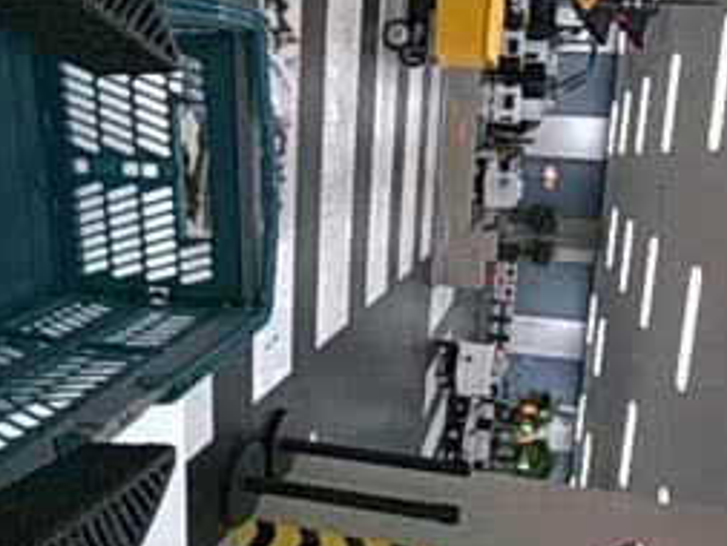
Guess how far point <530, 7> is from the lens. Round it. 8.7 m
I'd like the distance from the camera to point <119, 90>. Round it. 0.4 m
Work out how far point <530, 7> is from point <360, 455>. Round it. 7.9 m
